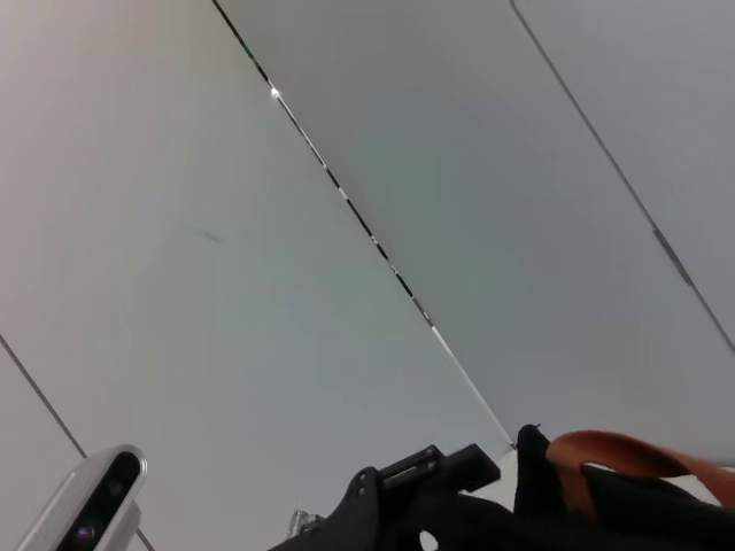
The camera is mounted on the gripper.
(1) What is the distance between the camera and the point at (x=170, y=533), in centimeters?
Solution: 73.8 centimeters
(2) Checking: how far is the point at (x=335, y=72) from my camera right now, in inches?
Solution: 28.1 inches
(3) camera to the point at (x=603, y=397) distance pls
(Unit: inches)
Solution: 26.5 inches
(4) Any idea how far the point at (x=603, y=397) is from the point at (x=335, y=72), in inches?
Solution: 16.5 inches
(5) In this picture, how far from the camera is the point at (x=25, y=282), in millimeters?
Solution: 723 millimeters
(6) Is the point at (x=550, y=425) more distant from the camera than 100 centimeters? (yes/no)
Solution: no
